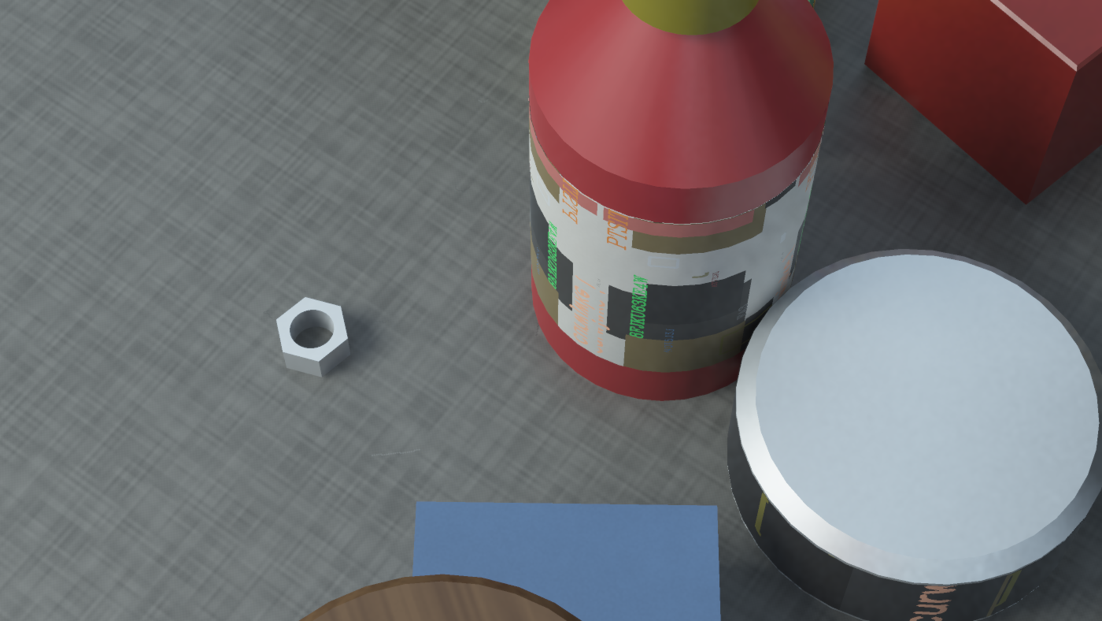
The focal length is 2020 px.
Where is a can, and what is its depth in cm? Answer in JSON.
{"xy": [915, 436], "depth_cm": 45.1}
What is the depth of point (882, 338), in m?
0.463
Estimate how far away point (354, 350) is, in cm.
50.1
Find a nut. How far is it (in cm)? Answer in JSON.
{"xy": [307, 319], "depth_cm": 50.1}
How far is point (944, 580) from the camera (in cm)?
43.8
